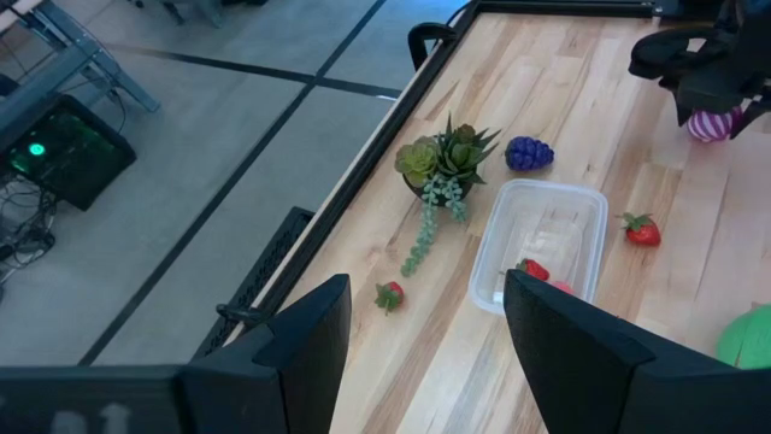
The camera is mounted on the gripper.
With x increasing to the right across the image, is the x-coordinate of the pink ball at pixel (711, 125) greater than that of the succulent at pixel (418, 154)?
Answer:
Yes.
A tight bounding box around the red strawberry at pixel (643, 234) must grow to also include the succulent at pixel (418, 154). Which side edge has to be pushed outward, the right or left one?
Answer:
Left.
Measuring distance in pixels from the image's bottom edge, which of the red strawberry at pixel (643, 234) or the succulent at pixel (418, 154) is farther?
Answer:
The succulent.
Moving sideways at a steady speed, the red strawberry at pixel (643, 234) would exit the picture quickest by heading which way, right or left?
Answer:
Right.
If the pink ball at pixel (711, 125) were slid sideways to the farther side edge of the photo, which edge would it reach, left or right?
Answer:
Left.
